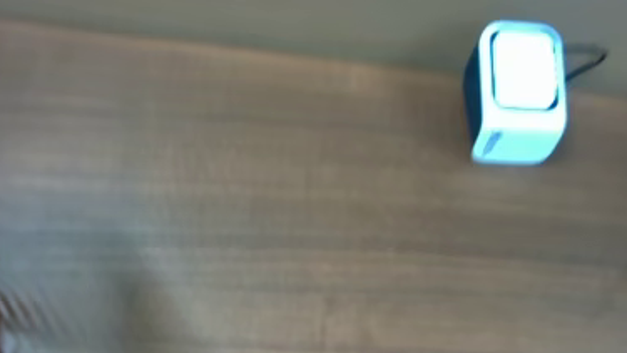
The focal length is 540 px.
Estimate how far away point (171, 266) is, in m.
0.475
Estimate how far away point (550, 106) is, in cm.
54.0
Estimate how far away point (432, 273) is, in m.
0.509
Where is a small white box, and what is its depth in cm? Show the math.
Pixel: (514, 74)
Opposite edges: (514, 22), (514, 163)
Size in the image = 163 - 22 = 141 px
Real size ≈ 14.1 cm
Distance = focal length * real size / size in the image = 540 * 14.1 / 141 = 54.0 cm
